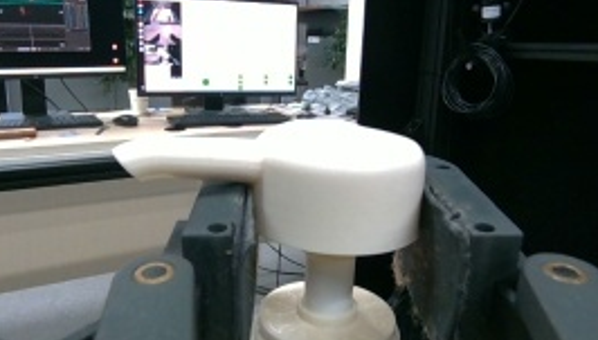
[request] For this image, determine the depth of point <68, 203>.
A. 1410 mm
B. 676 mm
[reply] A
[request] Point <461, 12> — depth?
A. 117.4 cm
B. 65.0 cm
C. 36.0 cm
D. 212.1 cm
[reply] A
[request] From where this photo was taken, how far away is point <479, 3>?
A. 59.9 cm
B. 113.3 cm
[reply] B
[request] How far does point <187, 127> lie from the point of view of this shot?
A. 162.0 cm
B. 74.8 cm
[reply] A
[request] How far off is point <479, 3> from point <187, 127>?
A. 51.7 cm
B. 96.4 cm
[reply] B
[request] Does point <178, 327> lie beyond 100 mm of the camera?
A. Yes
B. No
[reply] B
